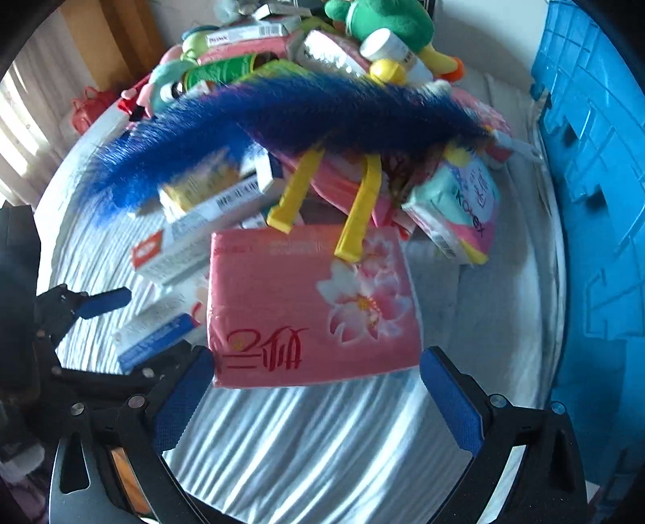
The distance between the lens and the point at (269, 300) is 0.113 m.
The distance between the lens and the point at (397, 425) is 0.128 m.
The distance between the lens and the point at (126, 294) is 0.116 m.
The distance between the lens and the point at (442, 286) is 0.156 m.
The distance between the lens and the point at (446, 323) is 0.147 m.
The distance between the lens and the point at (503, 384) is 0.128 m.
